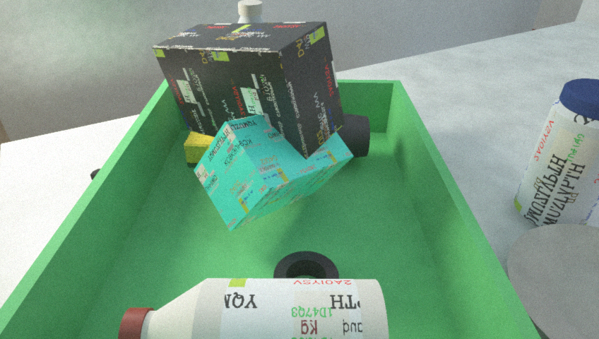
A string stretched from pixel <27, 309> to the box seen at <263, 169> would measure 17.3 cm.
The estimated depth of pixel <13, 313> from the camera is 22.4 cm.
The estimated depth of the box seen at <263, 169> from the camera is 31.0 cm.
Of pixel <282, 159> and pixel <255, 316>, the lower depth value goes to pixel <255, 316>.
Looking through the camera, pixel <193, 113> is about 41.4 cm away.
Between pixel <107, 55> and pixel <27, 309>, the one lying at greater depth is pixel <107, 55>.
